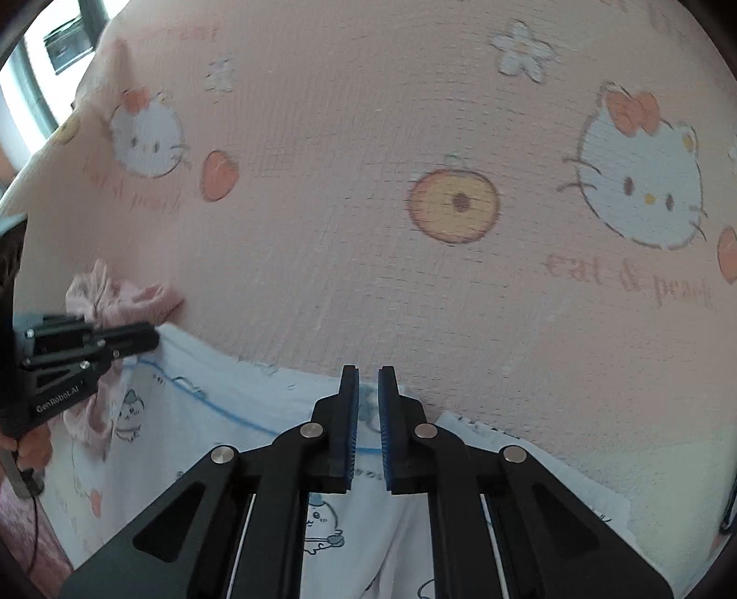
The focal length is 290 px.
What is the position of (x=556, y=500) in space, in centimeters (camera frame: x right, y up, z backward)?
(4.9, -5.2, -4.9)

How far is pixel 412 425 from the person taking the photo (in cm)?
9.1

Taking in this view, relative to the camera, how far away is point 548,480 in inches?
2.20

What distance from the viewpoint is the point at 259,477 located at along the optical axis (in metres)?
0.07

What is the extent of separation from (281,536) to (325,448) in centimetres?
3.9

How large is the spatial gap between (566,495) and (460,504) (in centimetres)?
3.1

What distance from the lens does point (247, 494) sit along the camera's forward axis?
0.07 meters

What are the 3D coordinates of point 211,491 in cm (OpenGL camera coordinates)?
(-4.1, -5.0, -5.5)

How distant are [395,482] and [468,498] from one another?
0.02 m

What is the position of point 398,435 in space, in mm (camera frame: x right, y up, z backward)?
(10, -43, -85)

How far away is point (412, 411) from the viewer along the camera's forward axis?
0.10m

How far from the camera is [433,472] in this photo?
0.07m

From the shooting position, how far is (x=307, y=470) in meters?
0.07

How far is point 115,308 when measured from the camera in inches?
6.15

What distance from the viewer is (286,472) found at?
0.215 feet

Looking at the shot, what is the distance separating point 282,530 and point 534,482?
2.54 inches
